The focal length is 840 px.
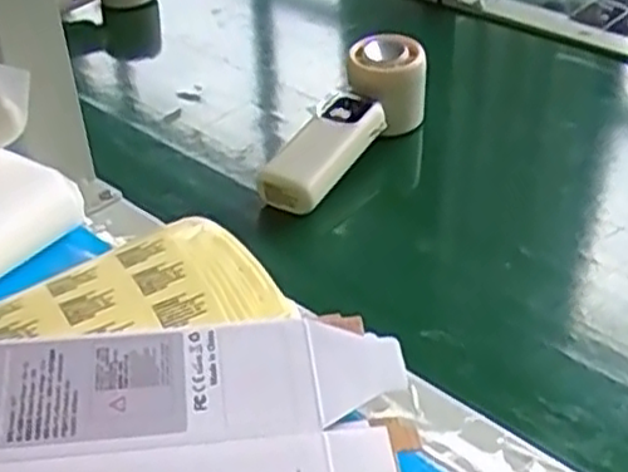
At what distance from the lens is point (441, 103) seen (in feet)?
2.974

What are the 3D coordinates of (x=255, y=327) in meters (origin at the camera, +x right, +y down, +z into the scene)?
(-0.027, 0.043, 0.392)

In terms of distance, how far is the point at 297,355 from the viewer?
0.378m

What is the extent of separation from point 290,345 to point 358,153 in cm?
22.4

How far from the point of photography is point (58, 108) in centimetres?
46.6

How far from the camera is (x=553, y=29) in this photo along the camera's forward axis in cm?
77.7

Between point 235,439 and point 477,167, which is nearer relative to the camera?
point 235,439

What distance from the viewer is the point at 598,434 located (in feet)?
1.285

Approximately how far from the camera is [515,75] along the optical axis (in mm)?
842

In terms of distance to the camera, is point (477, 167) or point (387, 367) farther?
point (477, 167)

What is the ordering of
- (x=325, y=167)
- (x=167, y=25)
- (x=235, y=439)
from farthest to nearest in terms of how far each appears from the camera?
(x=167, y=25), (x=325, y=167), (x=235, y=439)

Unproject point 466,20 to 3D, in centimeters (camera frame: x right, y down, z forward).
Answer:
(15.2, -21.5, 83.4)

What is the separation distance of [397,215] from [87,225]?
21.7 cm

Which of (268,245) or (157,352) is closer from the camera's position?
(157,352)

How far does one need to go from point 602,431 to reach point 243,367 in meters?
0.174

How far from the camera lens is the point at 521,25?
31.05 inches

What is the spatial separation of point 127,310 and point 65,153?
14.9 centimetres

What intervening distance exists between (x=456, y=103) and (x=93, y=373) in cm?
61.8

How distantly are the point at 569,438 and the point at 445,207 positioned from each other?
573mm

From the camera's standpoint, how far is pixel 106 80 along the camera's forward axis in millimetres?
841

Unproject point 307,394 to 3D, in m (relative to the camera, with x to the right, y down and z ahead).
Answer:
(-0.003, 0.069, 0.364)

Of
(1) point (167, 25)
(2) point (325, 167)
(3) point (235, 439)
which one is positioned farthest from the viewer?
(1) point (167, 25)

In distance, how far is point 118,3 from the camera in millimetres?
864
